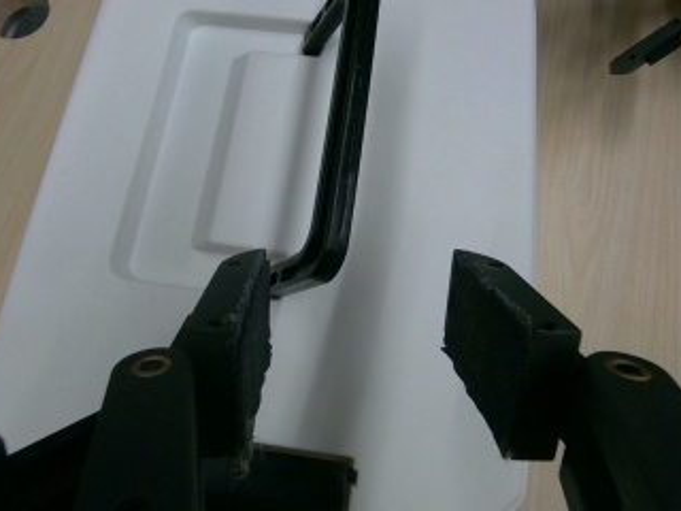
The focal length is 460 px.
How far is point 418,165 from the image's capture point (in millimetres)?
165

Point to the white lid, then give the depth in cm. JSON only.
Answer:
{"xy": [443, 128], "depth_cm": 17.0}

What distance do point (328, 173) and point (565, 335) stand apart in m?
0.070

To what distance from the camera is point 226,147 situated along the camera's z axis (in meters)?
0.169

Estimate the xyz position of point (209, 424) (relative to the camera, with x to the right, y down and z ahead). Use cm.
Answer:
(-2.1, 2.8, 7.4)

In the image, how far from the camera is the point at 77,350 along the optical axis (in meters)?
0.143

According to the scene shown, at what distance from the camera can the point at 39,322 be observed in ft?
0.476

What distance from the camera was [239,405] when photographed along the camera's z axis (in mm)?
73

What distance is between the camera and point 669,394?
64mm

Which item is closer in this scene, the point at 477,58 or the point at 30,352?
the point at 30,352

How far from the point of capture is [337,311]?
5.89 inches

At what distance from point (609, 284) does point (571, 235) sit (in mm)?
39

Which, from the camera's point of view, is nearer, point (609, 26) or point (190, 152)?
point (190, 152)

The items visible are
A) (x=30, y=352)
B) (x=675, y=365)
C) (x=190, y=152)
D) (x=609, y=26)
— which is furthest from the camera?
(x=609, y=26)

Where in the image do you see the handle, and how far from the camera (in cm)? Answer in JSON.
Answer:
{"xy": [337, 160], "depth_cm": 12.1}

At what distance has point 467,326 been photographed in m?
0.092

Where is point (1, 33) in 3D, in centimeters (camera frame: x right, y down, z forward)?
(-27.2, -17.9, 35.3)

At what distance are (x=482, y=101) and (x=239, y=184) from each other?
95 millimetres

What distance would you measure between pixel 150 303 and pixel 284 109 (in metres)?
0.085
